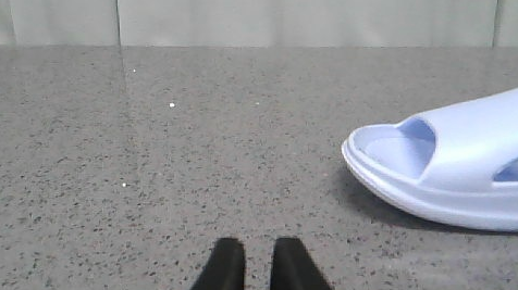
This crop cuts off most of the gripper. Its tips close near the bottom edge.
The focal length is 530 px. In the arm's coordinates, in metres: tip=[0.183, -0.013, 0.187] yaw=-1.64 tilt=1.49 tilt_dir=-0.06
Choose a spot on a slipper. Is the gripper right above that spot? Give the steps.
Slipper: pixel (488, 173)
Spot straight below the gripper: below the picture
Gap right in the picture ≈ 0.119 m
Gap up in the picture ≈ 0.149 m
Picture right, in the arm's axes = (cos(yaw), sin(yaw)) = (cos(-1.64), sin(-1.64)) = (-0.069, -0.998)
Picture up, in the arm's axes = (-sin(yaw), cos(yaw)) = (0.998, -0.069)
Move = gap right · picture right + gap up · picture up = 0.119 · (-0.069, -0.998) + 0.149 · (0.998, -0.069) = (0.140, -0.129) m
Goal = tip + move = (0.183, -0.013) + (0.140, -0.129) = (0.323, -0.142) m
Distance to move = √(0.140² + (-0.129)²) = 0.190 m
Lined up (within 0.02 m)? 0.190 ≥ 0.02, so no
